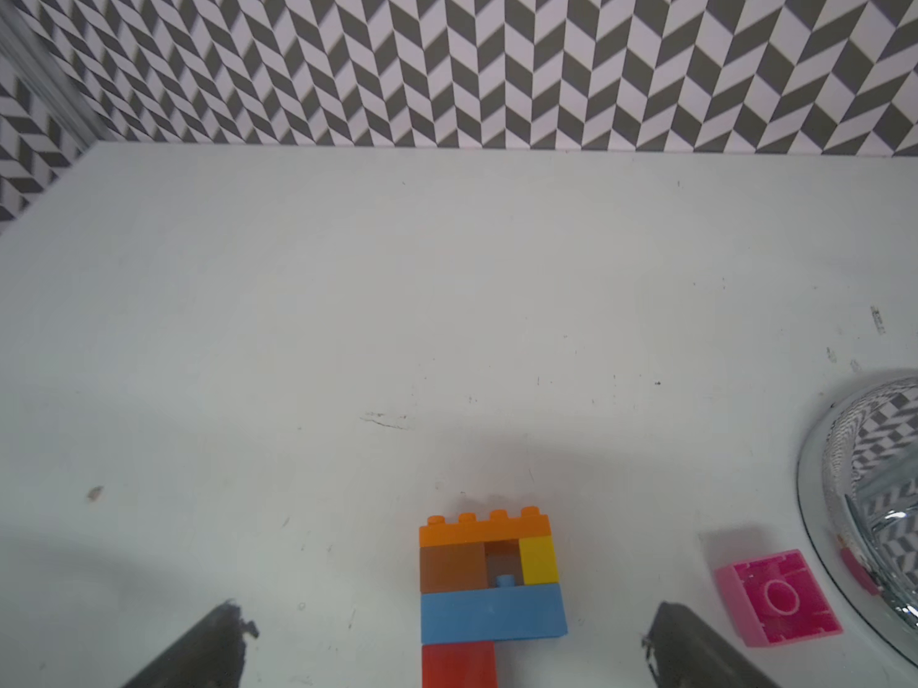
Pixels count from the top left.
[INFO] fingertips → the upturned pink brick at (778, 598): 17.6 cm
[INFO] fingertips to the lego letter at (489, 609) along approach axis: 5.8 cm
[INFO] the lego letter at (489, 609) horizontal offset from tool tip: 2.3 cm right
